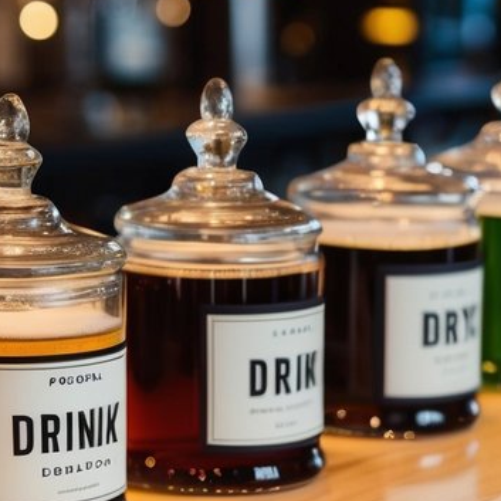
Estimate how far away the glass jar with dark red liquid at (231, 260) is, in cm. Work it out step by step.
Endpoints: (210, 80), (231, 493)
True span ≈ 20.7 cm
Span in pixels = √((231 − 210)² + (493 − 80)²) = 414 px
Focal length ≈ 1910 px
Depth = focal length × true span ÷ span in pixels = 1910 × 20.7 ÷ 414 = 95.5 cm
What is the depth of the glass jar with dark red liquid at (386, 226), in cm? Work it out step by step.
Endpoints: (379, 60), (440, 432)
True span ≈ 21.2 cm
Span in pixels = √((440 − 379)² + (432 − 60)²) = 377 px
Depth = focal length × true span ÷ span in pixels = 1910 × 21.2 ÷ 377 = 107.4 cm
